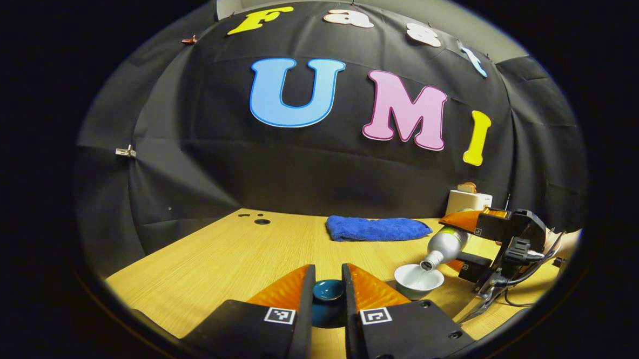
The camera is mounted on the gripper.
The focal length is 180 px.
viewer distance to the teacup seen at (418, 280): 18 cm
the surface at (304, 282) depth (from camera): 10 cm
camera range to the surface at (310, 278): 11 cm
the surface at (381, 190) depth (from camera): 63 cm
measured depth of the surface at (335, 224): 52 cm
